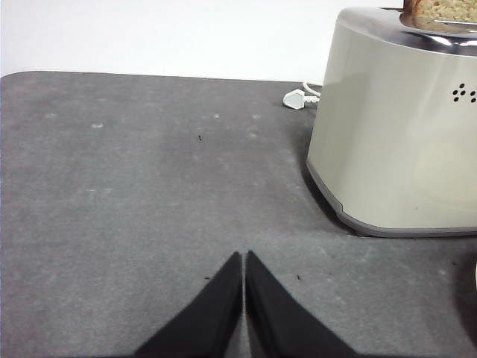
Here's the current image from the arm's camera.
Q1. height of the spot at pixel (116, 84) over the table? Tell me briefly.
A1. Its height is 0 in.

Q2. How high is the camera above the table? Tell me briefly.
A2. The camera is at 8 in.

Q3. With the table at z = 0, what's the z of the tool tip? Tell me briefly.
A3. I'd estimate 5 in.

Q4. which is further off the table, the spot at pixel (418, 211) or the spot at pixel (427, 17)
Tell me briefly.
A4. The spot at pixel (427, 17) is higher.

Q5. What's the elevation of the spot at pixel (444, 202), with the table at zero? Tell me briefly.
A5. Its height is 2 in.

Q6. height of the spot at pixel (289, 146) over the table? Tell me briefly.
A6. Its height is 0 in.

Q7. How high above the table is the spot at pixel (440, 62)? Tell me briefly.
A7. Its height is 7 in.

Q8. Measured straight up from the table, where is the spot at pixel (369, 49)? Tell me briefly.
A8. Its height is 6 in.

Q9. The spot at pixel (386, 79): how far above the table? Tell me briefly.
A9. It's 6 in up.

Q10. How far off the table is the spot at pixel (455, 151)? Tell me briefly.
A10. Its height is 4 in.

